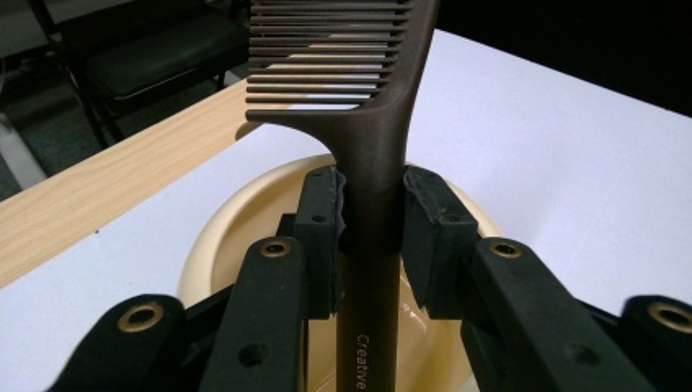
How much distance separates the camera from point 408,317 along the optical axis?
0.600 ft

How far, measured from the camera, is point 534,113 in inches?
12.38

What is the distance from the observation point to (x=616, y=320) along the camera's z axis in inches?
2.57

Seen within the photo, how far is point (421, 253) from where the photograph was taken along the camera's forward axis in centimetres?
8.6

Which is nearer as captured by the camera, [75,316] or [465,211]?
[465,211]

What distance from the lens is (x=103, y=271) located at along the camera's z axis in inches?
7.90

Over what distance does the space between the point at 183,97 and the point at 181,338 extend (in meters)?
1.499

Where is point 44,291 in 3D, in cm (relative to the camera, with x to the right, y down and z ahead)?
(-16.4, 5.3, 19.2)

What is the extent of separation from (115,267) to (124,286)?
16mm

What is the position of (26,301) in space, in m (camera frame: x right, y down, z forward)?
(-0.170, 0.057, 0.188)

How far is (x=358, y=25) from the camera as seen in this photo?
9.9cm

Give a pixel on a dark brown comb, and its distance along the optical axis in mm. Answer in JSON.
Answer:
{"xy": [376, 147], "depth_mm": 97}

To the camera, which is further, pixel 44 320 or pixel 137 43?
pixel 137 43

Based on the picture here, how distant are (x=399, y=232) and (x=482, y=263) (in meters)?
0.035

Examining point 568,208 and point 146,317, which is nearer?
point 146,317

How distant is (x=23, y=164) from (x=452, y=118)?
1.338 metres

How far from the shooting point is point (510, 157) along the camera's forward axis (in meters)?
0.275

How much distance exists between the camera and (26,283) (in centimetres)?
19.5
